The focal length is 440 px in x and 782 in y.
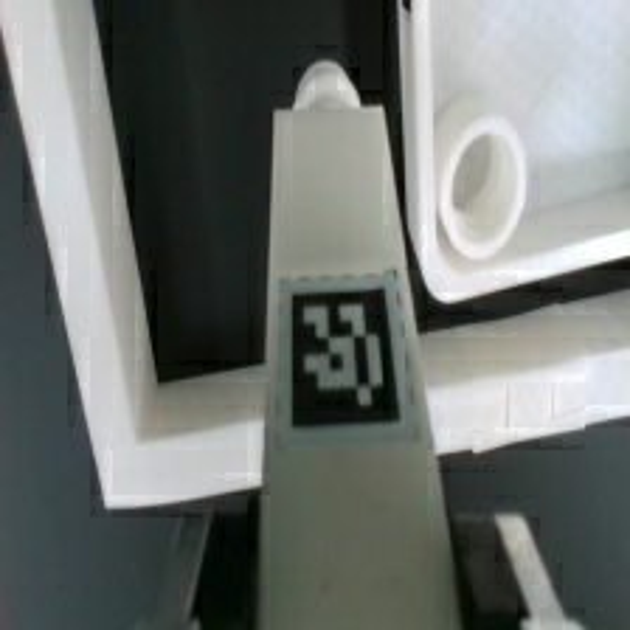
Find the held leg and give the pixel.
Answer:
(350, 367)

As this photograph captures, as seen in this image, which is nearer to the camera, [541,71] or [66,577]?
[541,71]

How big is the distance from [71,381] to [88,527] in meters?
0.054

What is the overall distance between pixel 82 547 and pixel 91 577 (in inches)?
0.51

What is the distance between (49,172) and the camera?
0.570 ft

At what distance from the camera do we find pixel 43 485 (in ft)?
0.802

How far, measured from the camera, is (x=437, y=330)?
0.223 m

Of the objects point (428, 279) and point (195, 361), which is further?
point (195, 361)

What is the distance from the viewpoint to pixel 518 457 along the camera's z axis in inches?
9.57

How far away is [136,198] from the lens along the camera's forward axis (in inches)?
8.11

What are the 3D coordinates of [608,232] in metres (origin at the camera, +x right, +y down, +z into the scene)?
(0.119, -0.018, 0.184)

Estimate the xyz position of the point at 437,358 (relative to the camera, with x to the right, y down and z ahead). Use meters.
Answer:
(0.056, 0.013, 0.211)

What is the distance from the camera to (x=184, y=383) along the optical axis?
0.227 m

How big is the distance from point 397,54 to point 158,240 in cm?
12.0

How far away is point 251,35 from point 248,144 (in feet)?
0.087

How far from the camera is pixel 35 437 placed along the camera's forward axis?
237 millimetres

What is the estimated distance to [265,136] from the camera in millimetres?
200

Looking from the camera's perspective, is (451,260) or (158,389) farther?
(158,389)
